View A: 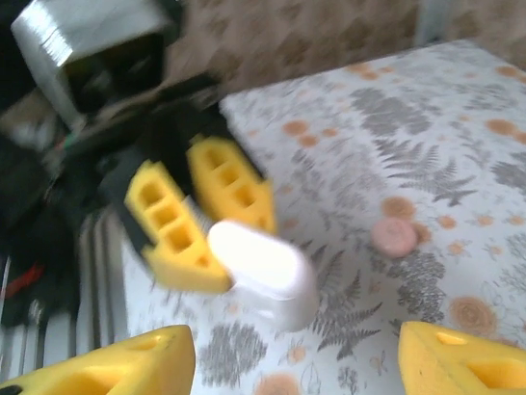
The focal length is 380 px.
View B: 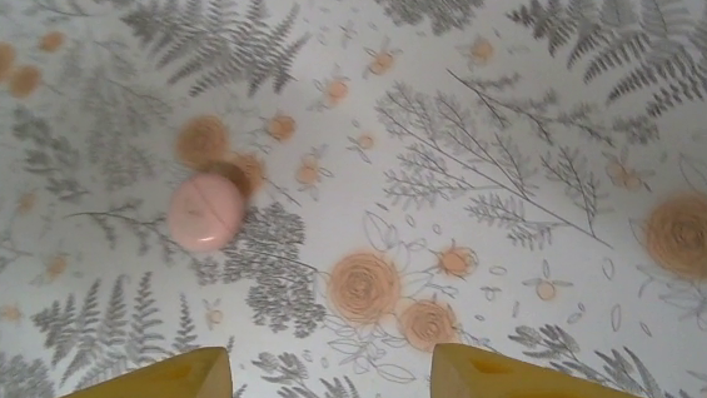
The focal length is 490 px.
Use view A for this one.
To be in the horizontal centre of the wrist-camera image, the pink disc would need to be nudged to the left.
